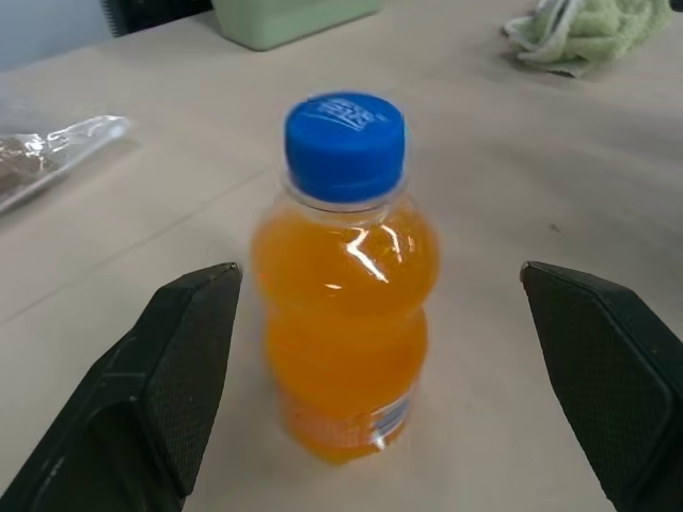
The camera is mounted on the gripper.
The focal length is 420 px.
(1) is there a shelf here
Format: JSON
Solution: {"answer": false}
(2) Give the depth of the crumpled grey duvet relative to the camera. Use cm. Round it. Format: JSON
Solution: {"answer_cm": null}
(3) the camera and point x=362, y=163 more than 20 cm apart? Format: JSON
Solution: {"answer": false}
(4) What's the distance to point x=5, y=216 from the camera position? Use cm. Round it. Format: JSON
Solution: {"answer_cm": 29}
